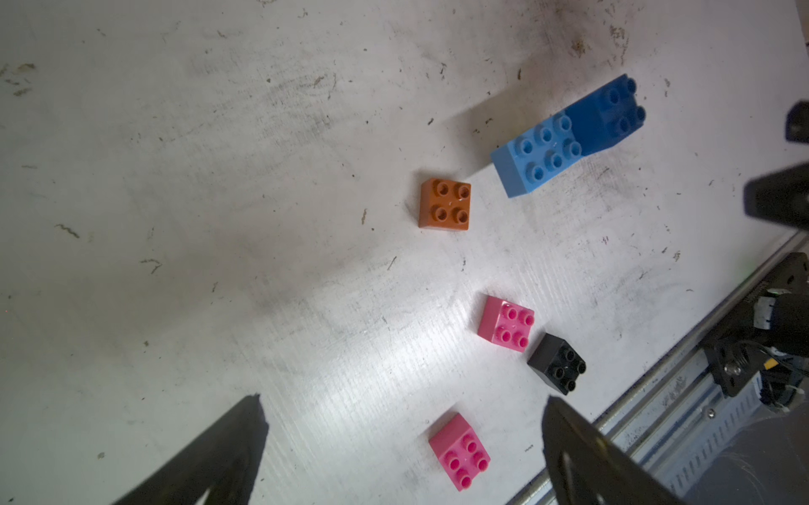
1. distance left right from fingers to the orange brick seen at column 445, row 195? (in inches) Format: JSON Positive means right.
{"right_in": 1.1}
2. Estimate how much forward motion is left before the fingertips come level with the orange brick seen at column 445, row 195. (in inches) Format: JSON
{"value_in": 4.9}
3. Give the two-axis move, ignoring depth, that centers the gripper on the pink lego brick seen at column 462, row 455. (in inches) Format: JSON Use signs: + is right and up.
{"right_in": 1.7, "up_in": -4.9}
4. Robot, how far up or down in your own frame do you need to shift to line up with the orange brick seen at column 445, row 195? (in inches) Format: JSON Positive means up.
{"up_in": 1.3}
